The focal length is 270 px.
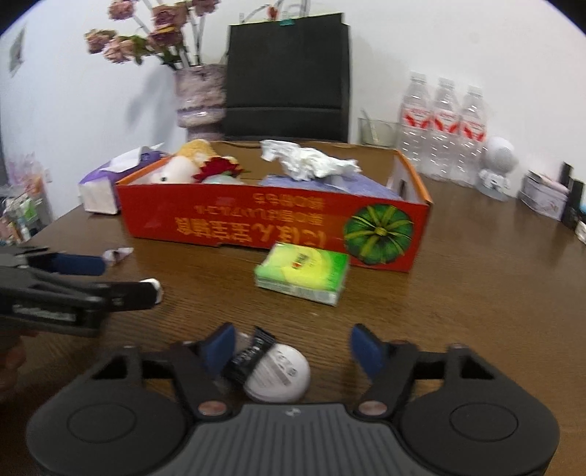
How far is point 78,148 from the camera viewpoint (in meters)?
0.85

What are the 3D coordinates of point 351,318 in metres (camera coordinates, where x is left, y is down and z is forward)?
(-0.042, 0.040, 0.195)

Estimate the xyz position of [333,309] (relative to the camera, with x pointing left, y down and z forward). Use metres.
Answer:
(-0.030, 0.034, 0.202)

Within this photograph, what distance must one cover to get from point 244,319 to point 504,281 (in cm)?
26.3

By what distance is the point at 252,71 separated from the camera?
444 millimetres

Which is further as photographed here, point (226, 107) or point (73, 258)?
point (226, 107)

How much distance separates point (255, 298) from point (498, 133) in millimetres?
626

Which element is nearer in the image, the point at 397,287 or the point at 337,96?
the point at 397,287

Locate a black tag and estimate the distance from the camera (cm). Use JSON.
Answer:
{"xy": [251, 356], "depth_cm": 13.7}

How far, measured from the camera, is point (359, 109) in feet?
1.71

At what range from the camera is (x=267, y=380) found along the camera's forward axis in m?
0.14

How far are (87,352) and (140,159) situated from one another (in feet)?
1.08

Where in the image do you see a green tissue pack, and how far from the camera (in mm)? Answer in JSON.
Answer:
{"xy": [303, 272], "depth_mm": 208}

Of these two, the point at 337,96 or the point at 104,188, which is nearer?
the point at 104,188

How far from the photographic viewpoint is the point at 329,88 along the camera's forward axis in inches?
16.51

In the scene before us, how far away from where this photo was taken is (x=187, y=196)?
24.0 centimetres

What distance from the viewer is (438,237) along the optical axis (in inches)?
11.67

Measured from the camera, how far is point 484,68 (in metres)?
0.36

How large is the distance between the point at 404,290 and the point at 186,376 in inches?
7.69
